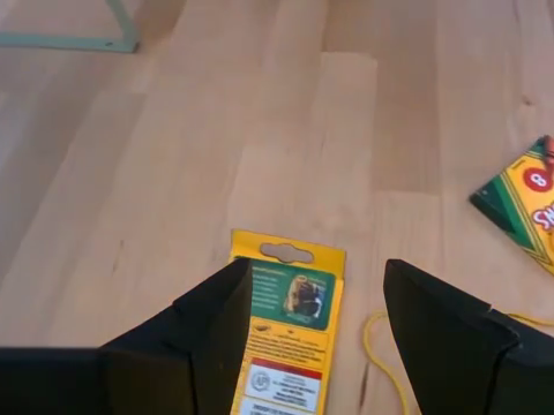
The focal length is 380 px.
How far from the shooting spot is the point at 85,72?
33.6 cm

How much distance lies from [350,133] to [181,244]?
0.144m

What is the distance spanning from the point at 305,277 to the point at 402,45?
219mm

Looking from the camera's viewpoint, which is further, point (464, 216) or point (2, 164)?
point (2, 164)

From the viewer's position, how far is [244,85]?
0.309 metres

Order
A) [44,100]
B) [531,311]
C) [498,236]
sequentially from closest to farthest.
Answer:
[531,311], [498,236], [44,100]

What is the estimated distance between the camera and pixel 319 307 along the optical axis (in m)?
0.212

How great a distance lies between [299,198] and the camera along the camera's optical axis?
0.836 feet

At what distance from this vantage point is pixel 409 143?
26.6 centimetres

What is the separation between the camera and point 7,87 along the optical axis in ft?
1.106

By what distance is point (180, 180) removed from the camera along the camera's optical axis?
0.271 metres

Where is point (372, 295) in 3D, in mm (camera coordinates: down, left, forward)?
(52, -56, 219)

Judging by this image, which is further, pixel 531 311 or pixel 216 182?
pixel 216 182

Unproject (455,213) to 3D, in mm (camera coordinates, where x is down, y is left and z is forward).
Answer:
(4, -115, 238)

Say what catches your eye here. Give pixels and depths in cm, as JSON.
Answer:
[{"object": "yellow carded pack", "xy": [285, 334], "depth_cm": 20.7}]

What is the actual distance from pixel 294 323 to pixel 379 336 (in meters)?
0.048

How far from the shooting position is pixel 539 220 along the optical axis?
0.720 ft

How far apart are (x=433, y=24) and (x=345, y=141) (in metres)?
0.147
